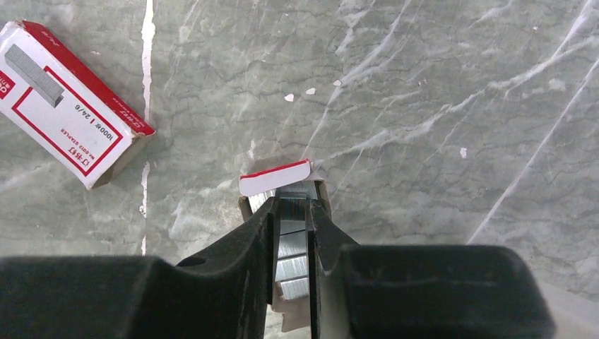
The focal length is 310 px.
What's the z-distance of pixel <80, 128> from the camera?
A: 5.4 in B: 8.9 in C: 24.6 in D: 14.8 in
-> A
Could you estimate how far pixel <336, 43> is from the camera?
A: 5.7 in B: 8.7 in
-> A
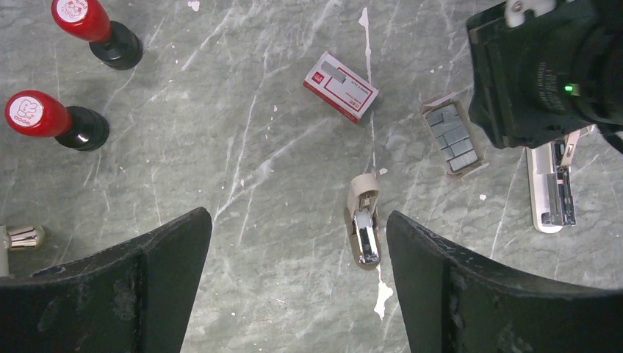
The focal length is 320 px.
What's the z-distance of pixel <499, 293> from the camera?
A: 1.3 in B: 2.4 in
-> B
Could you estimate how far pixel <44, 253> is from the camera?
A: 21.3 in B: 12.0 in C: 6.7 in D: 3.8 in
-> B
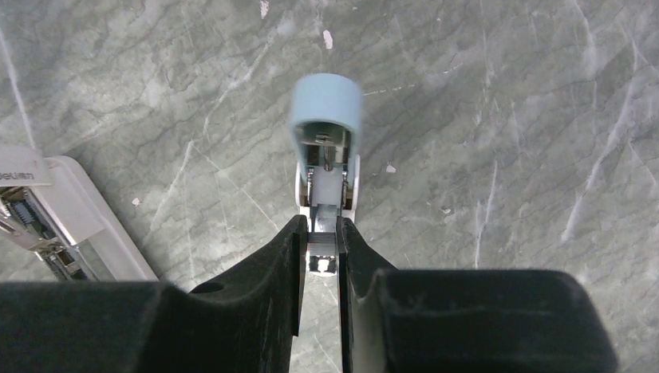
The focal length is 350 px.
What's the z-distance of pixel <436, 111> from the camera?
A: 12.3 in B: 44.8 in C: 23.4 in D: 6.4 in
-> D
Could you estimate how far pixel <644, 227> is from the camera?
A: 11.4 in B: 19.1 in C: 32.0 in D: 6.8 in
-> D
